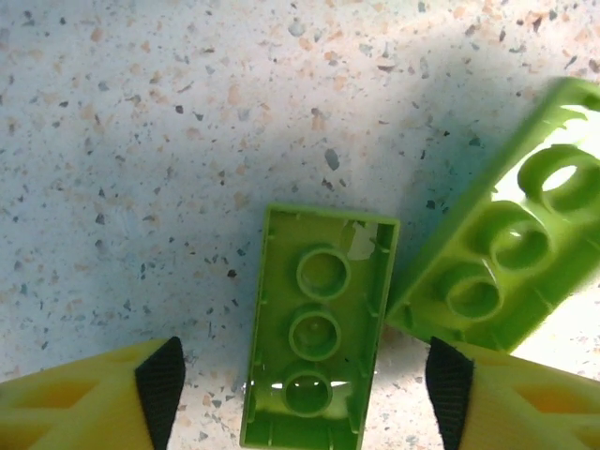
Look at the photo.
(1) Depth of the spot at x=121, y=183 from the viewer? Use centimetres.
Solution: approximately 9.7 cm
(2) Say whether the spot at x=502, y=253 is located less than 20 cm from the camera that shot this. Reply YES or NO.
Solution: YES
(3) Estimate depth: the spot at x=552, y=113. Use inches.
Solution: approximately 3.5 in
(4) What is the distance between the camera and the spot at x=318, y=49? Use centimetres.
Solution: approximately 9.2 cm
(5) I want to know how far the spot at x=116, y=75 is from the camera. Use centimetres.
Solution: approximately 9.2 cm
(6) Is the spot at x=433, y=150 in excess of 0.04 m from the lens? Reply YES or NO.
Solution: YES
